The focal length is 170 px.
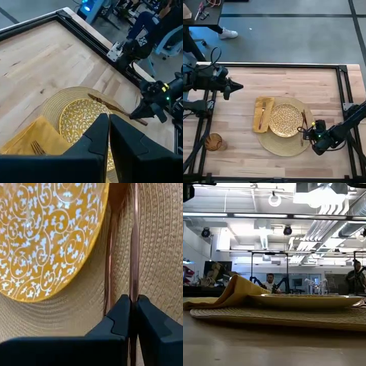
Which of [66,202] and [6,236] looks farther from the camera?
[6,236]

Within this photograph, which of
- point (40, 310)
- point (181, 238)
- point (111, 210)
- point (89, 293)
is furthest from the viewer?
point (40, 310)

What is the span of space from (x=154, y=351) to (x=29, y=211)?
0.640 ft

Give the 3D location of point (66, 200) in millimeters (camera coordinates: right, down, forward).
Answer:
(-23, -71, 164)

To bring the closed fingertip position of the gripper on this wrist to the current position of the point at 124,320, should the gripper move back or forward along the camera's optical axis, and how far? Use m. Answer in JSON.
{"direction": "back", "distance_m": 0.038}

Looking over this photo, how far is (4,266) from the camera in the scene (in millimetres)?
220

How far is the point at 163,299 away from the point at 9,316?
0.216 m

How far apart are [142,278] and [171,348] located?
0.301 feet

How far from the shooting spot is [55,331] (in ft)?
0.657

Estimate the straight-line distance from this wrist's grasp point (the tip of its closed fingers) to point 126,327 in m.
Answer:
0.045

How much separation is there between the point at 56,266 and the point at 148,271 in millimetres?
90

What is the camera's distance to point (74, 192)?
0.157 metres

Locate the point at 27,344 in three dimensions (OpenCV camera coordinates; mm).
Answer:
(-13, 14, 36)

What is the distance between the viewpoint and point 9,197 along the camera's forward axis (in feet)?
0.718

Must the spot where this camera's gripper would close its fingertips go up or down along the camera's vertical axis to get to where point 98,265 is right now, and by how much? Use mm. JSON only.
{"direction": "up", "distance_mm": 27}

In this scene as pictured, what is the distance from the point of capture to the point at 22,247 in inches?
8.14

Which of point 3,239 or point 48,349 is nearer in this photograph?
point 48,349

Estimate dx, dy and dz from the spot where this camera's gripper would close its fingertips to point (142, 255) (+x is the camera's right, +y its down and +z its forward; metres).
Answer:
(0.015, -0.035, 0.027)

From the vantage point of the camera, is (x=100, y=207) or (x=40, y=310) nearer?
(x=100, y=207)

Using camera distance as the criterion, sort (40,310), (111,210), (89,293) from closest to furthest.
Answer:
1. (111,210)
2. (89,293)
3. (40,310)

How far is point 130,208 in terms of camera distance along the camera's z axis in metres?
0.135

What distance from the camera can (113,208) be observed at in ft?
0.468

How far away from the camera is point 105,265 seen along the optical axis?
15.4 cm

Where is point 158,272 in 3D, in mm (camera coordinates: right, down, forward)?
(53, -2, 126)

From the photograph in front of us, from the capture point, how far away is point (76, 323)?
181 millimetres

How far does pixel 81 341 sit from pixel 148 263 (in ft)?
0.361

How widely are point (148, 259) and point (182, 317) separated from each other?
53 mm
